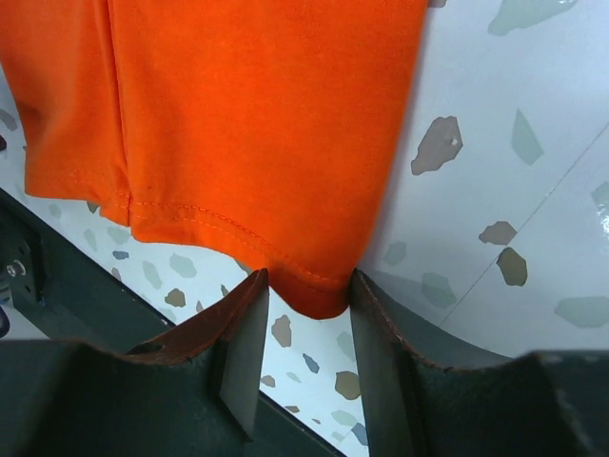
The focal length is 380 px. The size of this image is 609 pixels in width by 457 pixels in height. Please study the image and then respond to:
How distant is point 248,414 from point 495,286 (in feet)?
0.288

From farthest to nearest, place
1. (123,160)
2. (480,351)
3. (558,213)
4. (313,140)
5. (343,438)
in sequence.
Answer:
(343,438)
(123,160)
(313,140)
(558,213)
(480,351)

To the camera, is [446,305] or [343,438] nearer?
[446,305]

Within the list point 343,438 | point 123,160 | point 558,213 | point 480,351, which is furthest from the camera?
point 343,438

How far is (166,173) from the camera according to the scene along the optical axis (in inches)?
6.35

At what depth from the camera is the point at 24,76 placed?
0.191m

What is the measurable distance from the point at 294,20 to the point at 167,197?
93mm

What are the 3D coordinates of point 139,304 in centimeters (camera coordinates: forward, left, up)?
(23.8, 11.0, -4.4)

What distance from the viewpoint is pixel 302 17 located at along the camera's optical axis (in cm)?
11.4

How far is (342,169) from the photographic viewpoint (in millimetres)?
127

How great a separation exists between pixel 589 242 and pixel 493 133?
0.137ft

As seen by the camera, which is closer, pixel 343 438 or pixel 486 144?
pixel 486 144

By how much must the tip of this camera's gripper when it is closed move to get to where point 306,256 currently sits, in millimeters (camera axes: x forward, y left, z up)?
(-4, 1, 9)

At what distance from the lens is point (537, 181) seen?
4.19 inches

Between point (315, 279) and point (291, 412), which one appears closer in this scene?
point (315, 279)

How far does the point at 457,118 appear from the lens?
11.0 centimetres

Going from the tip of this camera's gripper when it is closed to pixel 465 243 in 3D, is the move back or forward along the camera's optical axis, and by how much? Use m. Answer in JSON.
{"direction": "back", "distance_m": 0.026}

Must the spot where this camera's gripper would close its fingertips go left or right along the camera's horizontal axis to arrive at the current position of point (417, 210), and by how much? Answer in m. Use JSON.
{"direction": "right", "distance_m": 0.037}

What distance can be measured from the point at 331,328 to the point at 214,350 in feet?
0.338

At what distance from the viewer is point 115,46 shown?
5.77 inches

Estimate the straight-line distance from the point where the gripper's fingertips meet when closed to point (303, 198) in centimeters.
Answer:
3.3

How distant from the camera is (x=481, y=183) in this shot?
0.114 meters

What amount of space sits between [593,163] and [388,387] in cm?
8.1

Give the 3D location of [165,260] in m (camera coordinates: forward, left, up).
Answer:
(0.210, 0.083, -0.015)

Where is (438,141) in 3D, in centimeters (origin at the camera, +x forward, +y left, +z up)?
(11.5, -3.9, 2.9)

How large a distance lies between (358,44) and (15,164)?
0.253m

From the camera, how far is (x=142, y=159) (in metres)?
0.158
